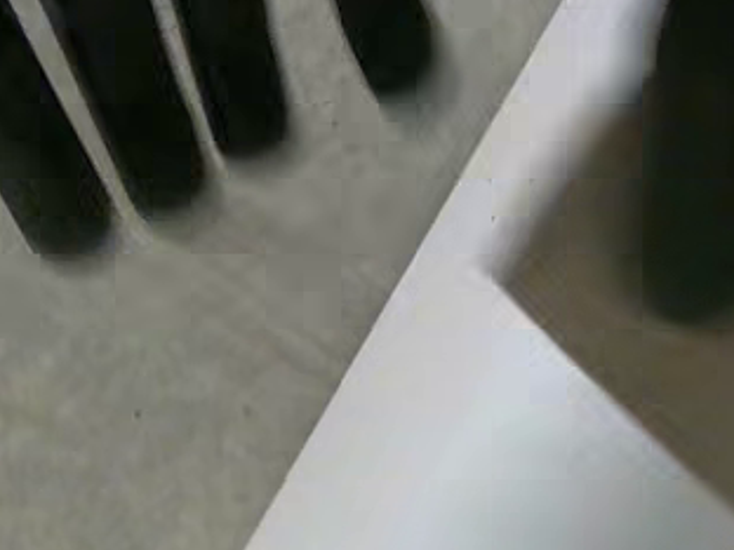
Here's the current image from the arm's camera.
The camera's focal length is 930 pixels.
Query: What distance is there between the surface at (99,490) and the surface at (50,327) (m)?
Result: 0.089 m
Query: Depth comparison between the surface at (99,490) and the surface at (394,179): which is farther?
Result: the surface at (394,179)
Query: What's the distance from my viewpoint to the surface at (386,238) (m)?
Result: 0.551 m
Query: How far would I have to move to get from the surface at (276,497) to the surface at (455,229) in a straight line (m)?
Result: 0.179 m
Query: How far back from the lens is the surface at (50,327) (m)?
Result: 0.477 m
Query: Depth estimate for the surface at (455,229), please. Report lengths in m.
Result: 0.518 m
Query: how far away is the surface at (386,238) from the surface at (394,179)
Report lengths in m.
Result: 0.036 m
